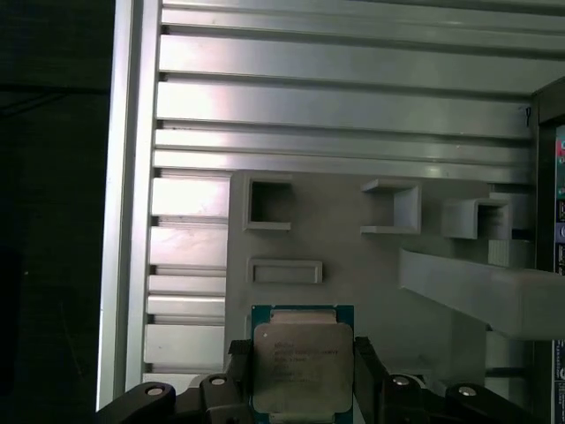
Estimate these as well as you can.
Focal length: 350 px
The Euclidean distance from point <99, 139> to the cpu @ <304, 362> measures 1172 millimeters.
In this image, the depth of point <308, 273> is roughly 274 millimeters.
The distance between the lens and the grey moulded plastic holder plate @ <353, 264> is 286 millimeters.
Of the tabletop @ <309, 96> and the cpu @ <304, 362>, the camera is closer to the cpu.
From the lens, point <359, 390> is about 135 millimeters away.
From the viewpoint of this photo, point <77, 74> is 1116 millimeters away.
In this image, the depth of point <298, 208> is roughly 285 millimeters.
